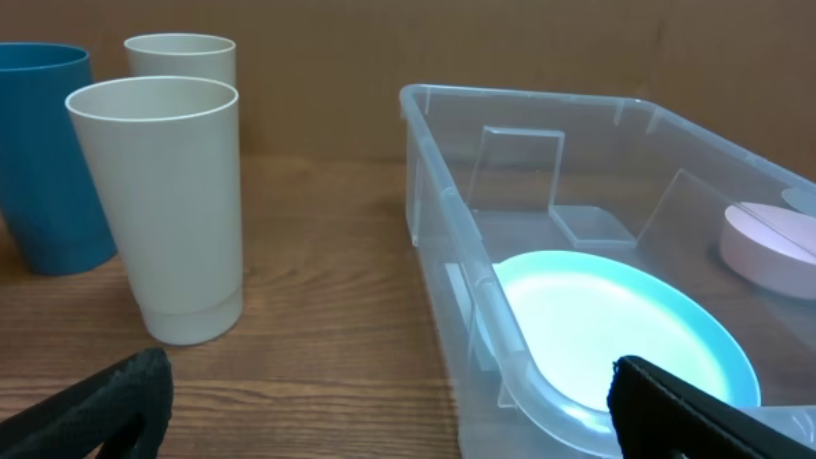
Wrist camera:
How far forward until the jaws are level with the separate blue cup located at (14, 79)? 215 mm
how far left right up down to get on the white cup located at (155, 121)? left by 119 mm, up by 15 mm
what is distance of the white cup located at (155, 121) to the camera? 223 mm
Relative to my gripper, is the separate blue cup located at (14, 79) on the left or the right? left
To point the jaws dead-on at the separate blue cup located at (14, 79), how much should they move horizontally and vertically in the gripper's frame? left by 239 mm, up by 25 mm
